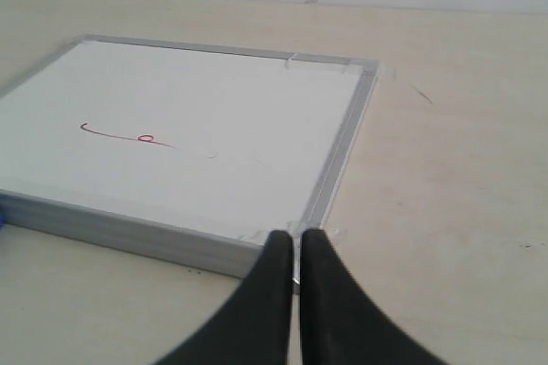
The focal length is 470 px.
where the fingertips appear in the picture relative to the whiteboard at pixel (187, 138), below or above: below
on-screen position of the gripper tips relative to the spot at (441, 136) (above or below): below
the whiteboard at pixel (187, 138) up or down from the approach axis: down
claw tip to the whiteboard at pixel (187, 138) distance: 34 centimeters
